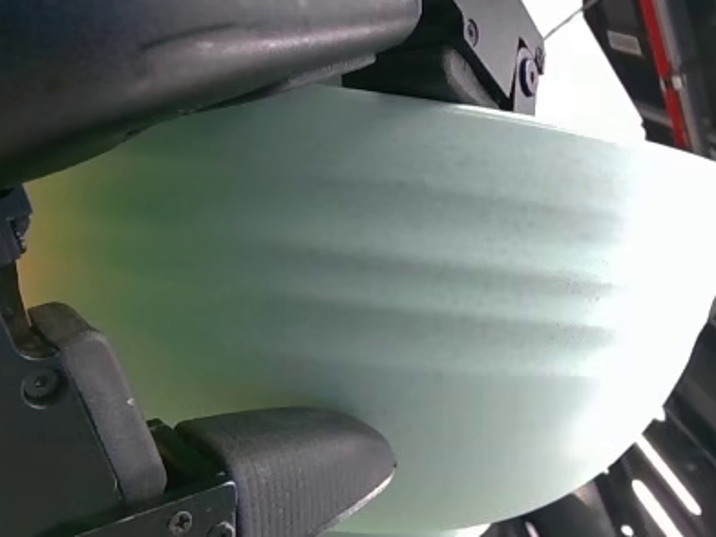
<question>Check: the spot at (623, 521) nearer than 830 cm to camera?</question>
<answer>Yes</answer>
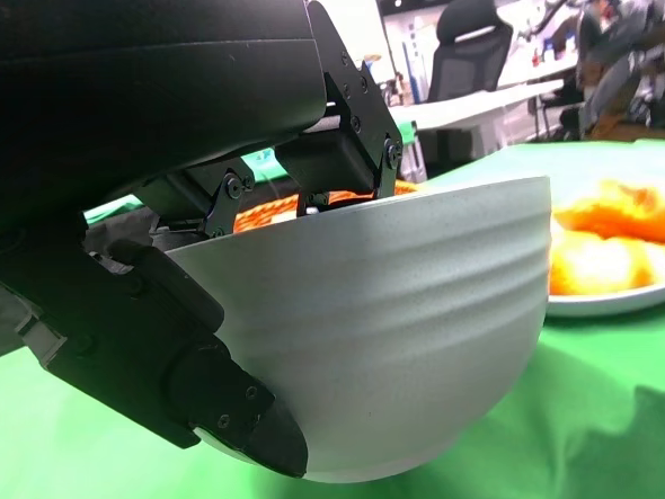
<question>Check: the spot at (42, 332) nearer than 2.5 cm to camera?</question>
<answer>No</answer>
